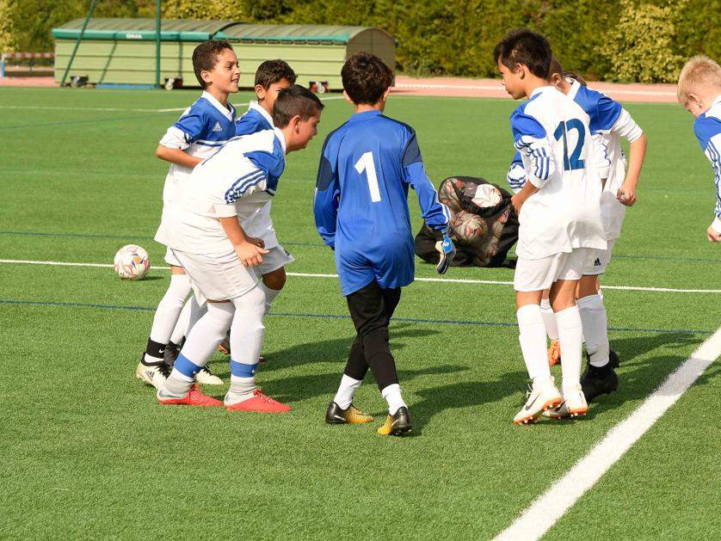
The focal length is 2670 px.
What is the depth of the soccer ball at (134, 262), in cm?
1959.4
